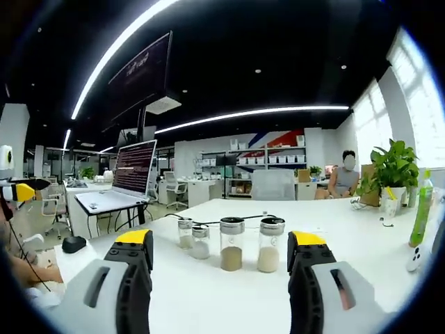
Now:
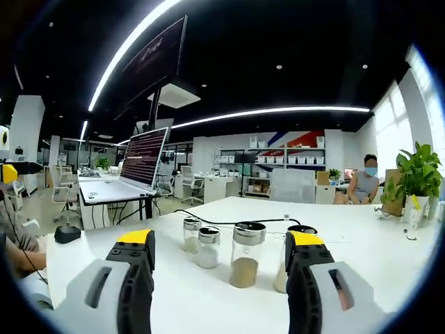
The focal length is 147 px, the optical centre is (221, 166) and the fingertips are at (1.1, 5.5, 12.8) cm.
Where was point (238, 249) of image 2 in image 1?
[225, 239]
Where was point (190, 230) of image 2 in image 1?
[184, 229]
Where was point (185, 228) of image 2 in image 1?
[179, 228]
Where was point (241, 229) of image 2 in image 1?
[225, 223]
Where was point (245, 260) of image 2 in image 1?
[232, 249]
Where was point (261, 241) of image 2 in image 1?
[242, 231]
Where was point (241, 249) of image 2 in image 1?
[227, 239]
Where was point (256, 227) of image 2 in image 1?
[236, 220]
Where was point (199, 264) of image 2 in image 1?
[194, 256]
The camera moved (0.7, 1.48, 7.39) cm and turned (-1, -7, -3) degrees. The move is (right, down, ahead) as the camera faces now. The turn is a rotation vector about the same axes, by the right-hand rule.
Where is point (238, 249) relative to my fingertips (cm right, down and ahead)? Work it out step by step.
Same point in image 1: (225, 239)
Lens distortion: too large to triangulate
Depth by eye ≈ 21.0 cm
Right of the camera ≈ 2.8 cm
Down from the camera ≈ 13.5 cm
Offset = (right, down, depth) - fingertips = (2.8, 13.5, 21.0) - (1.1, 5.5, 12.8) = (1.7, 8.0, 8.2) cm
Between the fingers? no
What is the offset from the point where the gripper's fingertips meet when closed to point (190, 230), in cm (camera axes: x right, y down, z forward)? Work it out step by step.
Same point in image 1: (184, 229)
Lens distortion: too large to triangulate
Depth by eye ≈ 32.0 cm
Right of the camera ≈ -7.4 cm
Down from the camera ≈ 15.3 cm
Offset = (right, down, depth) - fingertips = (-7.4, 15.3, 32.0) - (1.1, 5.5, 12.8) = (-8.5, 9.8, 19.2) cm
Between the fingers? no
